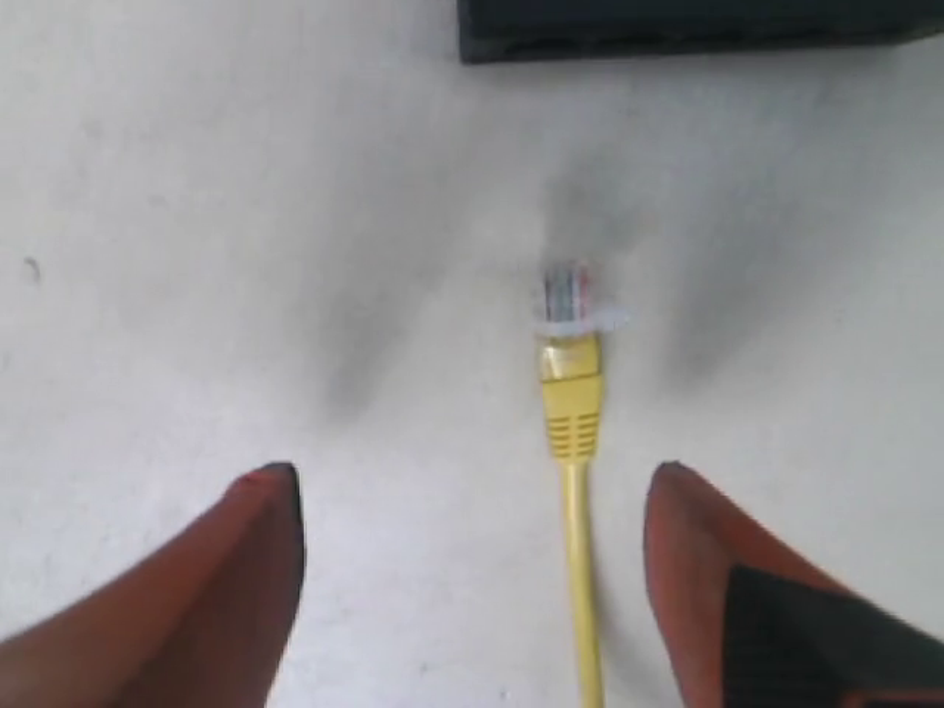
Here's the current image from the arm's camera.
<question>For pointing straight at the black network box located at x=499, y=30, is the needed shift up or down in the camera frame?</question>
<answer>Up from the camera's view.</answer>
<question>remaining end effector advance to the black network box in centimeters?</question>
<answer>Estimated 1.3 centimetres.</answer>
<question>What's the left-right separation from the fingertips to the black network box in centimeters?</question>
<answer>Should be 0.3 centimetres to the right.</answer>
